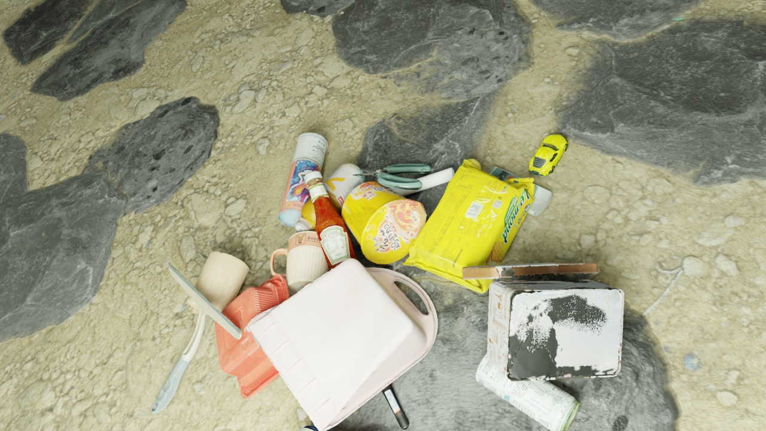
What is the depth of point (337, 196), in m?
1.081
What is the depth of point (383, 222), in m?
0.982
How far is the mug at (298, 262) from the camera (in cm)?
104.5
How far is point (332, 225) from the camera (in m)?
0.999
